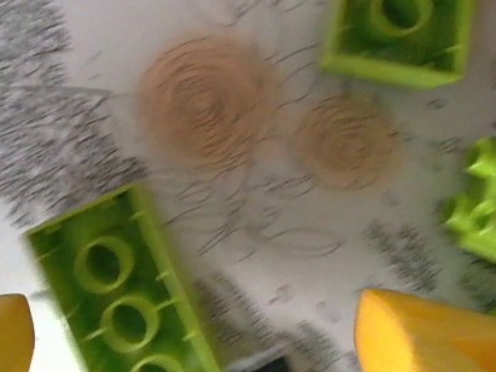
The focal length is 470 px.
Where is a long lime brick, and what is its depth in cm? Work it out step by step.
Position in the image: (127, 329)
Edges: (79, 350), (190, 300)
Size in pixels = √((190 - 79)² + (350 - 300)²) = 122 px
True size ≈ 3.1 cm
Distance = focal length × true size / size in pixels = 470 × 3.1 / 122 = 11.9 cm
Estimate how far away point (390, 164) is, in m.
0.13
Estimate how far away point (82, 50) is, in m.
0.14
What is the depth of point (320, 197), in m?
0.14
